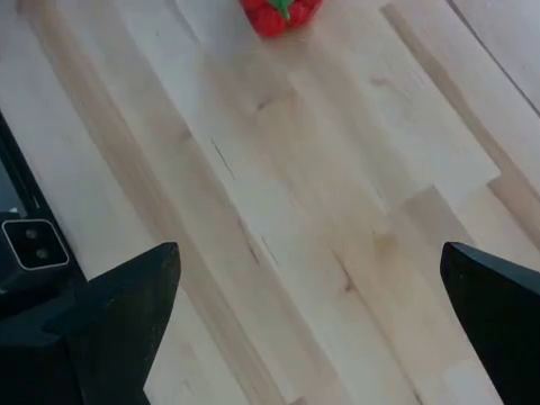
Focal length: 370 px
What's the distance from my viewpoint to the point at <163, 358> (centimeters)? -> 29.4
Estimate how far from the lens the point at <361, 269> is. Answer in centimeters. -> 26.8
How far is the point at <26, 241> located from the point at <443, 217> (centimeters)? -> 30.8
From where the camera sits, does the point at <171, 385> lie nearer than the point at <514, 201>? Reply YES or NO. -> NO
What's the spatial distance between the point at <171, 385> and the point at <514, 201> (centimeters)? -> 29.3
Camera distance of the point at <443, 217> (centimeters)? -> 25.9
